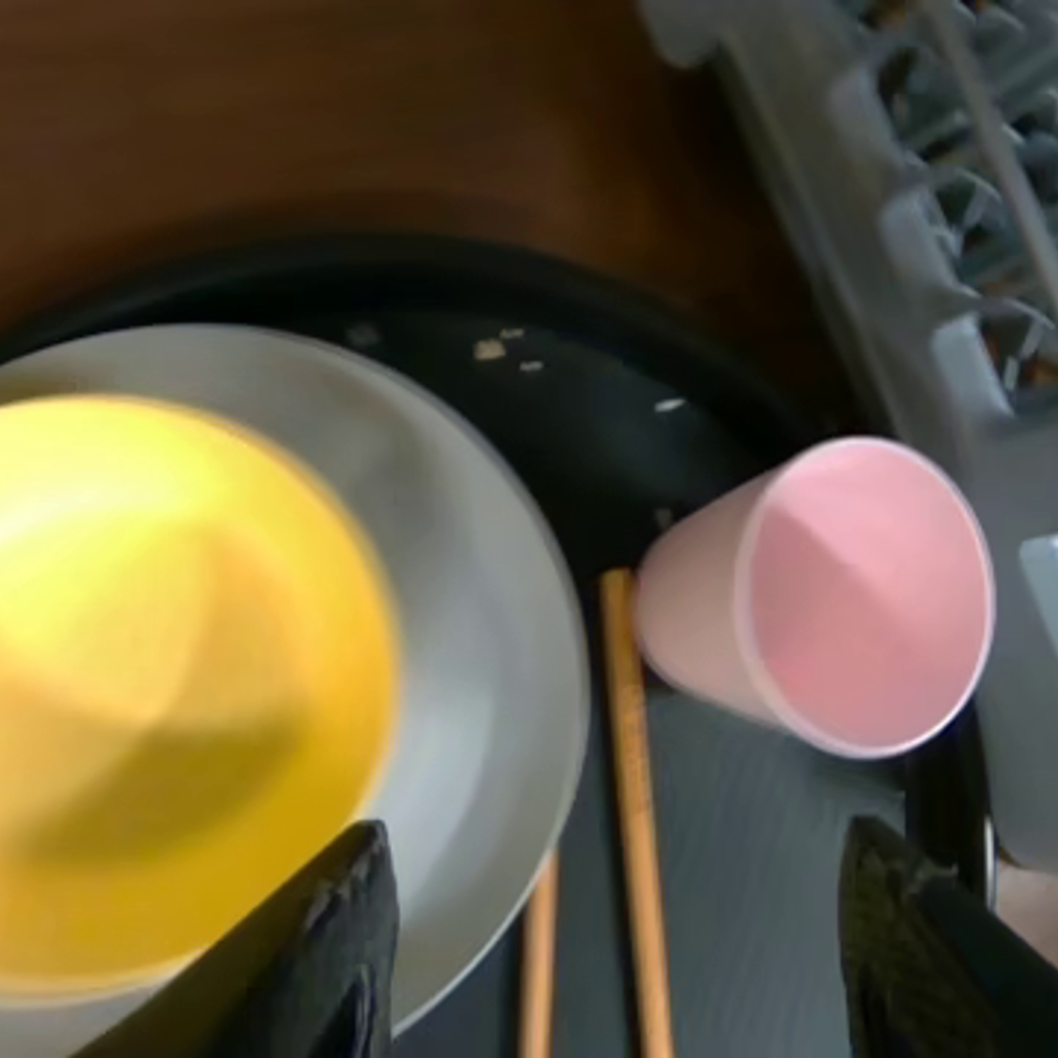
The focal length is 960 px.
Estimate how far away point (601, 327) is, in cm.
29.8
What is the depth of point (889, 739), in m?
0.233
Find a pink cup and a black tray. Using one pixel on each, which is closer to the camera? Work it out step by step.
Pink cup: pixel (815, 586), depth ≈ 27.4 cm
Black tray: pixel (618, 409), depth ≈ 30.4 cm
Depths: 27.4 < 30.4
Closer to the camera: pink cup
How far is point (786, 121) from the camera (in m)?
0.300
